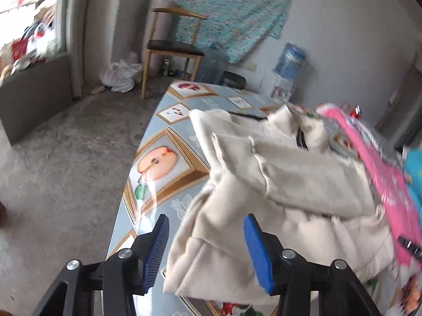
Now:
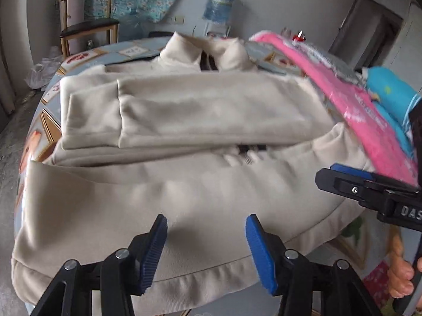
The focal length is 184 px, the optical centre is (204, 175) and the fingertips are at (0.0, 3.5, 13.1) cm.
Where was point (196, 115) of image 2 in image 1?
[301, 186]
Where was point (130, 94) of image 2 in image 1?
[261, 155]
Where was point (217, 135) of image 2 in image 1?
[315, 206]
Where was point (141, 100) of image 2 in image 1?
[271, 164]
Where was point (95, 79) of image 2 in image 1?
[227, 125]
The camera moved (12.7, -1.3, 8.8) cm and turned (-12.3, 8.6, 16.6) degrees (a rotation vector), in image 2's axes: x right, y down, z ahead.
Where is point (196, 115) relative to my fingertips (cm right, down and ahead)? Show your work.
Match in image 1: (301, 186)
Lens distortion: too large to triangulate
Depth by eye ≈ 22.1 cm
Right of the camera ≈ -1.0 cm
Down from the camera ≈ -7.5 cm
From the fingertips = (right, down, depth) − fingertips = (-1.0, -7.5, 22.1) − (0.0, 3.5, 13.1) = (-1.0, -11.0, 9.0) cm
Between the fingers? no
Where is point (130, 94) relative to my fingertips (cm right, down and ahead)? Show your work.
Match in image 1: (261, 155)
Lens distortion: too large to triangulate
Depth by eye ≈ 21.5 cm
Right of the camera ≈ -9.9 cm
Down from the camera ≈ -10.8 cm
From the fingertips = (right, down, depth) − fingertips = (-9.9, -10.8, 21.5) − (0.0, 3.5, 13.1) = (-9.9, -14.3, 8.4) cm
Between the fingers? no
